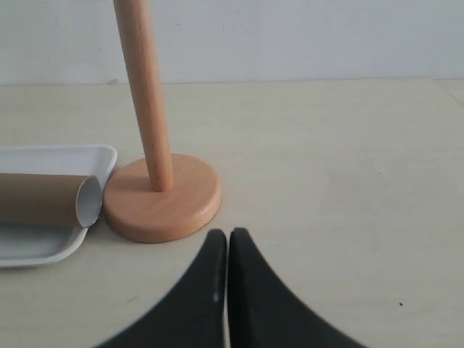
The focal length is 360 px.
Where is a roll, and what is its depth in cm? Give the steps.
Pixel: (40, 199)
Edge pixels: (49, 225), (51, 174)
Size in the image = √((51 - 49)² + (225 - 174)²) = 51 px
Real size ≈ 4.8 cm
Distance from the camera = focal length × real size / size in the image = 360 × 4.8 / 51 = 33.9 cm
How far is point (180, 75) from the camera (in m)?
0.66
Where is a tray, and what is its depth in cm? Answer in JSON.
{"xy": [26, 246], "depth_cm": 34.8}
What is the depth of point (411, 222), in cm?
36.5
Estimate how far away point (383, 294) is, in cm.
29.8
